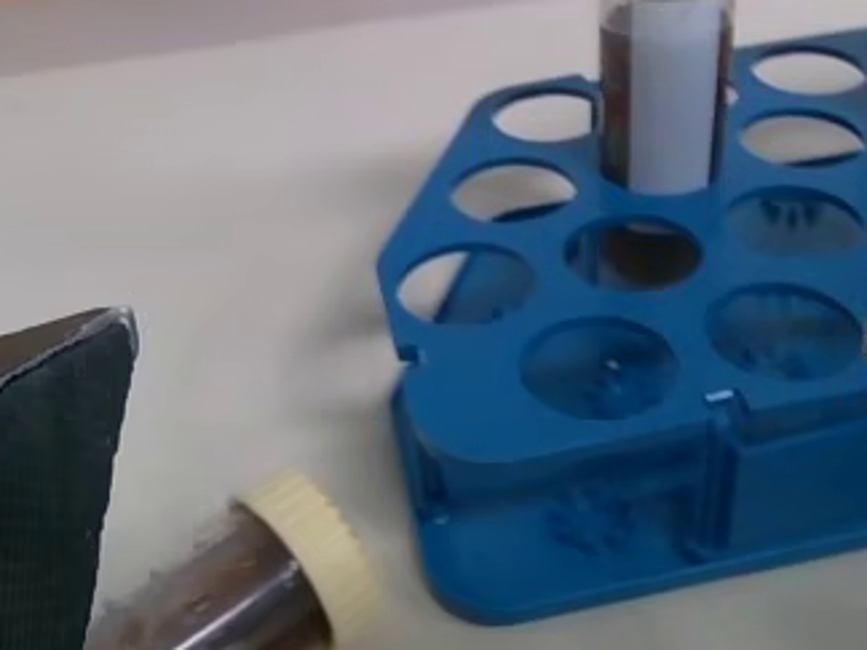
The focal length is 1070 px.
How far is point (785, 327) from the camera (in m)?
0.200
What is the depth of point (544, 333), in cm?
20.3
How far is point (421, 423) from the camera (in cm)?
18.6
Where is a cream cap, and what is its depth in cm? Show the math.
Location: (317, 557)
Opposite edges: (274, 480), (366, 624)
Span in pixels = √((366 − 274)² + (624 − 480)²) = 171 px
Physical span ≈ 3.0 cm
Distance = focal length × physical span / span in pixels = 1070 × 3.0 / 171 = 18.8 cm
